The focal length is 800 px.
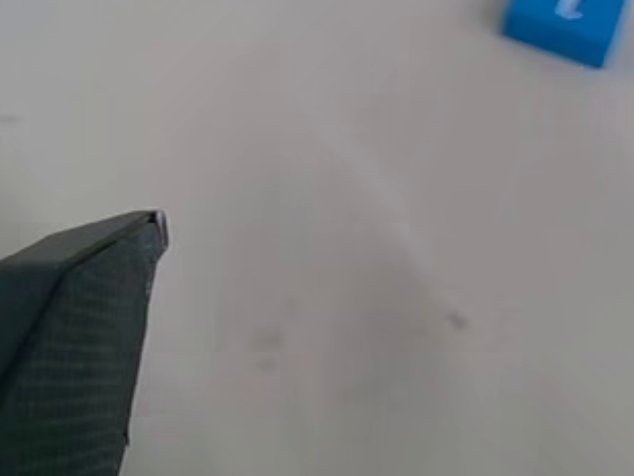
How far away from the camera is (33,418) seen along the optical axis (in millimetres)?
69

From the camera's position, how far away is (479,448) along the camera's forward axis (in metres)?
0.144

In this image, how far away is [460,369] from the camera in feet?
0.507

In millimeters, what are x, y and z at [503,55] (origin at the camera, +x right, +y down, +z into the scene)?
(52, -51, 218)

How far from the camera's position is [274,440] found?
0.145 meters

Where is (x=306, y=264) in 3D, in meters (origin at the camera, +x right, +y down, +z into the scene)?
(-0.002, 0.005, 0.171)

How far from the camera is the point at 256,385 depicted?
15.2cm

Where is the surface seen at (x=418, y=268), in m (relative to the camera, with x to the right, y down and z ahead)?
(0.022, 0.006, 0.171)

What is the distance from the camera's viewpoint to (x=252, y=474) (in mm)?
139

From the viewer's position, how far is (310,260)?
6.78 inches

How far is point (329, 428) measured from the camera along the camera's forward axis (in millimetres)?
147

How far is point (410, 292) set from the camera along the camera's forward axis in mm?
166

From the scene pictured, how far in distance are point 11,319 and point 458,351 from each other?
103 millimetres
